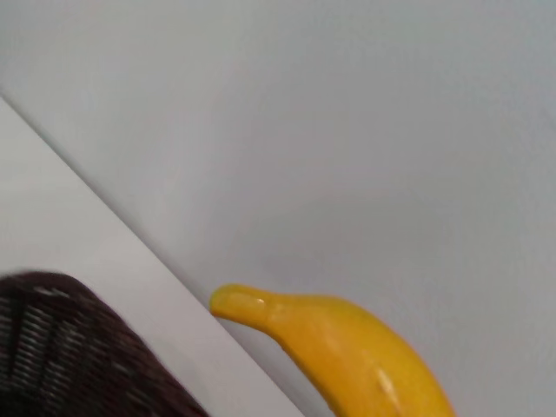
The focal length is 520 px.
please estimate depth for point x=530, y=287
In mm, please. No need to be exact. about 345 millimetres
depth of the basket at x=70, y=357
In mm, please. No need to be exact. about 381 millimetres
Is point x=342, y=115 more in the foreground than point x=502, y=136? no
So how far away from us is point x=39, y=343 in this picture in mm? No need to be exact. about 382 millimetres
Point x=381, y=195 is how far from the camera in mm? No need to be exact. about 396 millimetres
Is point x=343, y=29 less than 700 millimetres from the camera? yes
